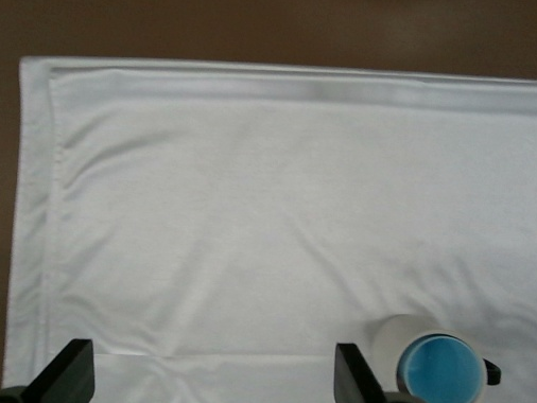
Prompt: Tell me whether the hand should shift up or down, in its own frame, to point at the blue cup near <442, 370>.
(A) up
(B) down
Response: (B) down

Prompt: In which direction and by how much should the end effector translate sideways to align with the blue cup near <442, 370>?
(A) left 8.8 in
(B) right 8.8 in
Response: (B) right 8.8 in

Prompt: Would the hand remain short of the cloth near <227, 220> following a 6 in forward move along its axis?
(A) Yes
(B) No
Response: (A) Yes

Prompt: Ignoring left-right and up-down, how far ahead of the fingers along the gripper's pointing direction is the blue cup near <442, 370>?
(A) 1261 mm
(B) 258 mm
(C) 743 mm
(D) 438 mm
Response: (B) 258 mm

